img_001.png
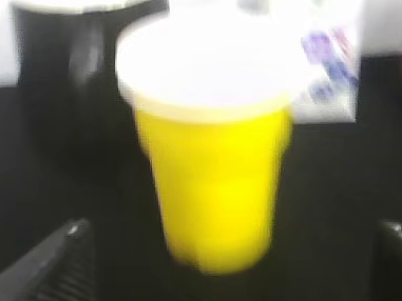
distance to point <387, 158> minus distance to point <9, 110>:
-6 cm
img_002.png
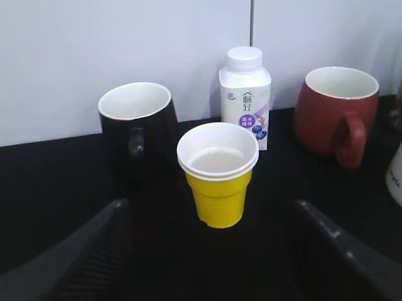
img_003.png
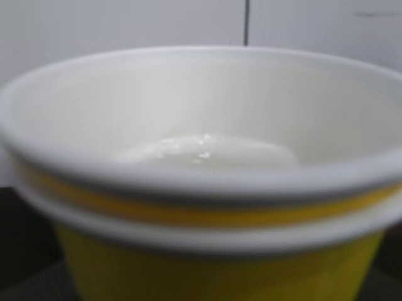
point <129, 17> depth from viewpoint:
24 cm
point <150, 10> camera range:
25 cm
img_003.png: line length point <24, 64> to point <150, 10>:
11 cm
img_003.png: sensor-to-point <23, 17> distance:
23 cm
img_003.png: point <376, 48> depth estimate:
30 cm
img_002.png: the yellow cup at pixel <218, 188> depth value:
25 cm
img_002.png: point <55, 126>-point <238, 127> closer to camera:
point <238, 127>
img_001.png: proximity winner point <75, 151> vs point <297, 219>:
point <297, 219>
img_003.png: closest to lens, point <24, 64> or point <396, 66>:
point <24, 64>
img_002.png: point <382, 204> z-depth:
29 cm
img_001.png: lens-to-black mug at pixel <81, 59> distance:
25 cm
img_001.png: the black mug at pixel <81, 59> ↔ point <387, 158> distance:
16 cm
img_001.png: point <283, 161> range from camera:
27 cm
